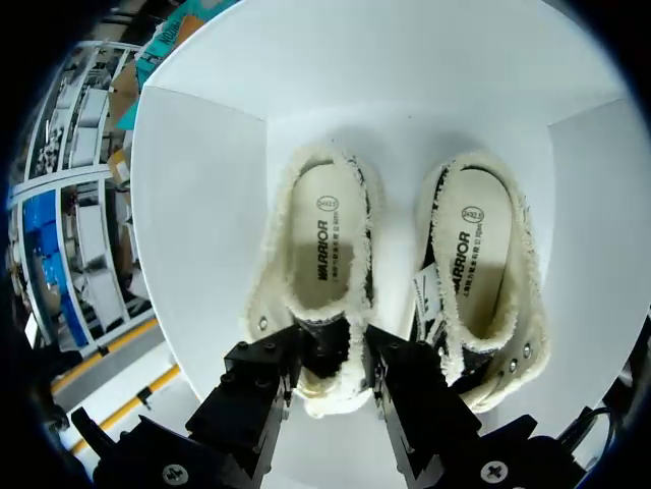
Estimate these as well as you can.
Depth-wise, of pixel (284, 288) and the shoe seen at (326, 255), the nearer is pixel (284, 288).
Measured from the camera, pixel (299, 255) is 179 mm away.
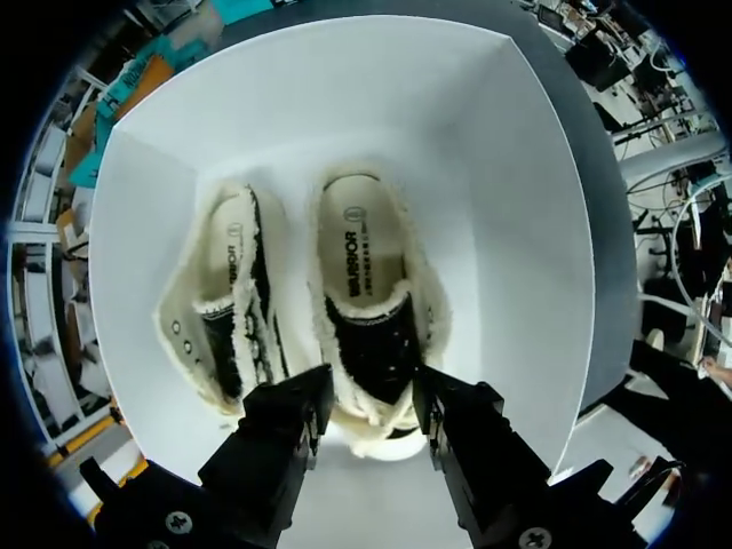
Depth-wise, of the white shoebox seen at (514, 228) and the shoe seen at (367, 299), the nearer is the white shoebox.
Measured from the camera, pixel (233, 406) is 142 mm away.
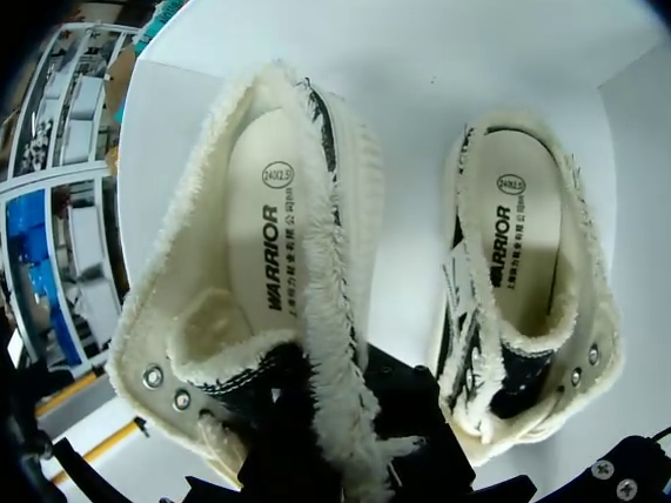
Depth-wise, of pixel (288, 52) and pixel (524, 296), the nearer is pixel (524, 296).
Measured from the camera, pixel (360, 99) is 163 mm away.
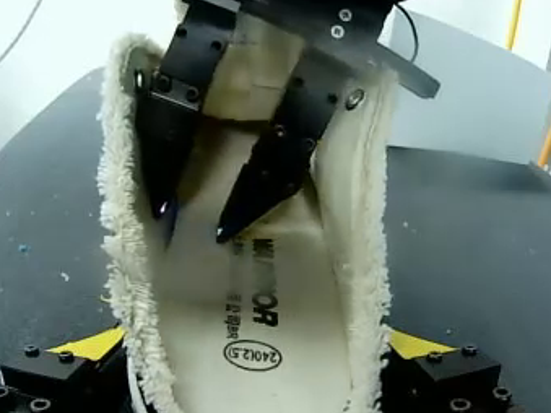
Depth-wise, of the insole seen at (252, 314) and the shoe seen at (140, 314), the nearer is the shoe.
Measured from the camera, pixel (520, 78) is 323 mm away.
